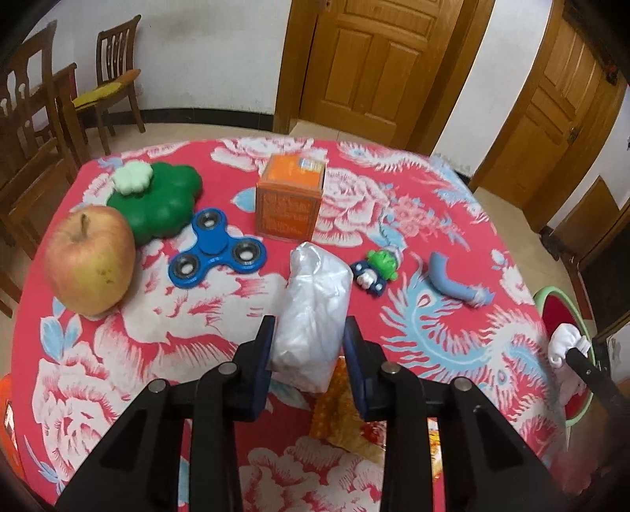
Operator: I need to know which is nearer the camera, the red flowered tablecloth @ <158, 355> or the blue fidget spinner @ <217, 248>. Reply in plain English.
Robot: Between the red flowered tablecloth @ <158, 355> and the blue fidget spinner @ <217, 248>, the one that comes first in depth is the red flowered tablecloth.
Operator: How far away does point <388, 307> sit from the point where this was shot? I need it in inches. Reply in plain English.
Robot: In camera coordinates, point <388, 307> has a depth of 6.6 inches.
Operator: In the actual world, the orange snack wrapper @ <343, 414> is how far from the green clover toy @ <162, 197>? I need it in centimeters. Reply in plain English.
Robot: The direct distance between the orange snack wrapper @ <343, 414> and the green clover toy @ <162, 197> works out to 19.6 centimeters.
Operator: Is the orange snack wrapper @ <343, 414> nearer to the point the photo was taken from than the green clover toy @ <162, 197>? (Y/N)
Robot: Y.
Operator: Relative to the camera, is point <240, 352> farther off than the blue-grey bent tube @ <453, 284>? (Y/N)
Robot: N.
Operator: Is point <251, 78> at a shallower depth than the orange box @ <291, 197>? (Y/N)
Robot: N.
